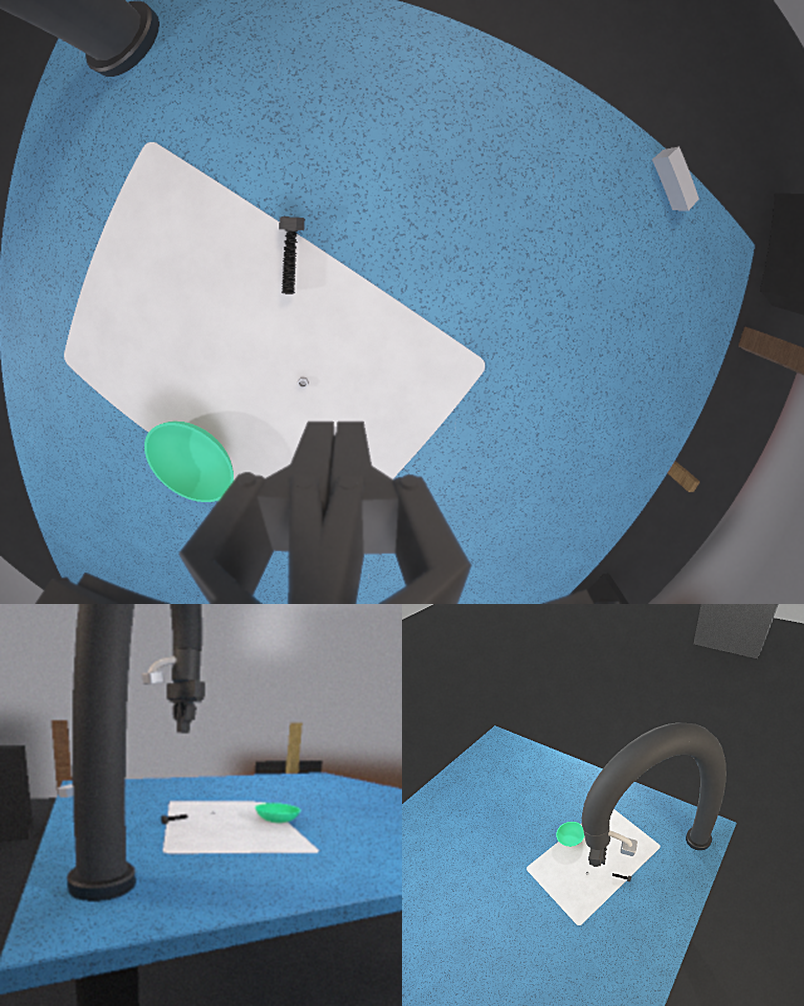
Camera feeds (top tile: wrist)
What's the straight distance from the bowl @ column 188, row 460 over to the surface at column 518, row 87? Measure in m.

0.518

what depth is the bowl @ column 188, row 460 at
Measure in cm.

30.7

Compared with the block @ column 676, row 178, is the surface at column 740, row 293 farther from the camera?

Yes.

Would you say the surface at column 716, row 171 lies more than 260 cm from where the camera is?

No.

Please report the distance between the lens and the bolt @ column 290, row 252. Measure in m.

0.271

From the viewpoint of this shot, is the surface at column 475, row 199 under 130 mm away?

No.

